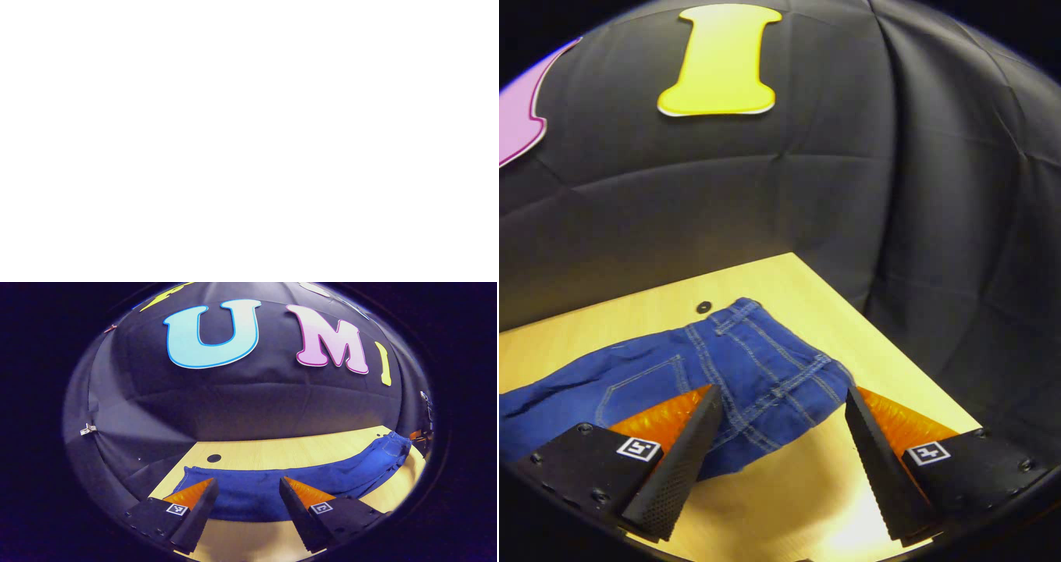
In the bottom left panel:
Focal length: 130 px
The depth at the wooden counter near x=271, y=453 is 46.1 cm.
Of the surface at x=231, y=506 and the surface at x=348, y=460, the one sitting further away is the surface at x=348, y=460.
The camera sees the surface at x=182, y=465 at a depth of 40.3 cm.
Straight-line distance, the wooden counter near x=271, y=453 to the surface at x=220, y=515: 31.7 cm.
A straight line from the surface at x=231, y=506 to the surface at x=348, y=460 would be 39.7 cm long.
In the comparison between the surface at x=260, y=431 and the surface at x=220, y=515, the closer to the camera is the surface at x=220, y=515.
